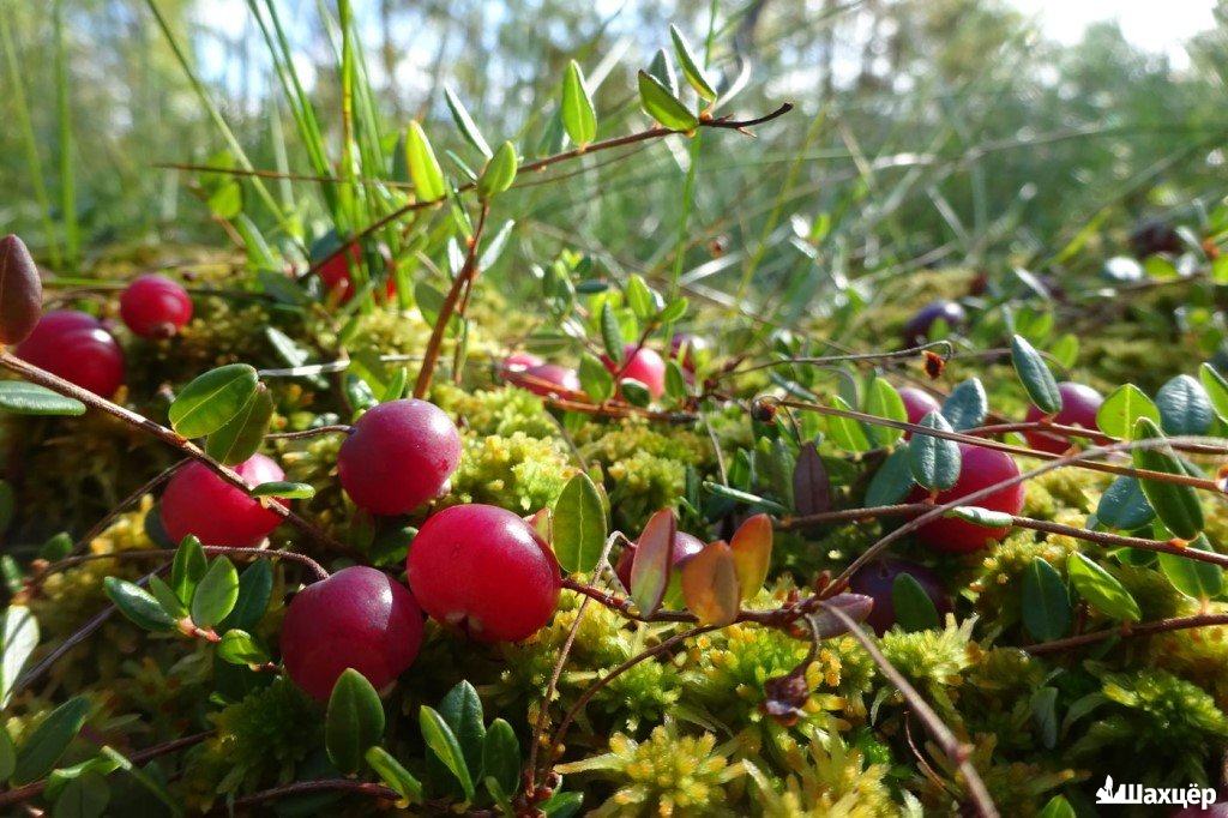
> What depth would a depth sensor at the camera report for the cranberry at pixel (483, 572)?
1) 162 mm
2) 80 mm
2
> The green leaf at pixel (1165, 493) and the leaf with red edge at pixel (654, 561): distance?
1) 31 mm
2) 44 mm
2
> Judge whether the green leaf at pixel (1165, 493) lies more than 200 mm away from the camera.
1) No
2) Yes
1
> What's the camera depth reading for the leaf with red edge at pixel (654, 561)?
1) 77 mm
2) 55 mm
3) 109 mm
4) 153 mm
1
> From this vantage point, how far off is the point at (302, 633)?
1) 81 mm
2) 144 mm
1
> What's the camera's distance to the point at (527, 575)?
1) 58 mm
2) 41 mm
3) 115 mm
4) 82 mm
4
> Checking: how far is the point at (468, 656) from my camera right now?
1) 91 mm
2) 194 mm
1
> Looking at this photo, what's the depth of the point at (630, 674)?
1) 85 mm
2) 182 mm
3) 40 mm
1
